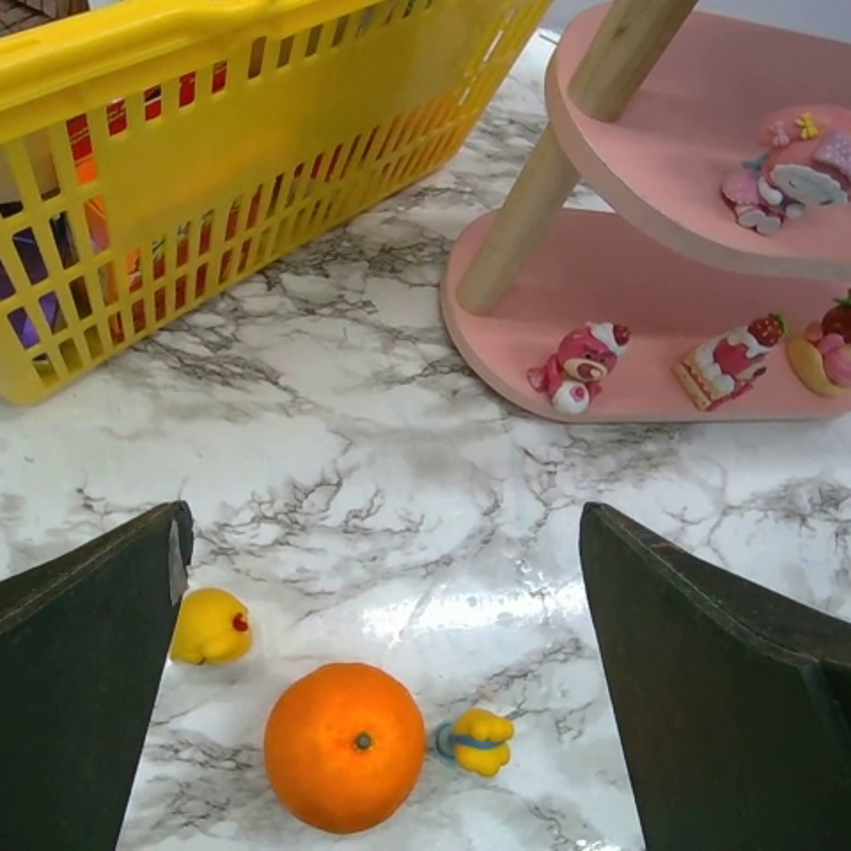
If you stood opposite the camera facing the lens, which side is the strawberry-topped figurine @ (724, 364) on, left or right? left
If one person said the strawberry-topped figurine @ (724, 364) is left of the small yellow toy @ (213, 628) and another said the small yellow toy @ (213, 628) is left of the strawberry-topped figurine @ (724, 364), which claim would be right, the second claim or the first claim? the second claim
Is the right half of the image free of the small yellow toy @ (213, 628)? yes
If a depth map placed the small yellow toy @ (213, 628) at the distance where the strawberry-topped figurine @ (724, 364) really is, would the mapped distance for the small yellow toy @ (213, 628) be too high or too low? too high
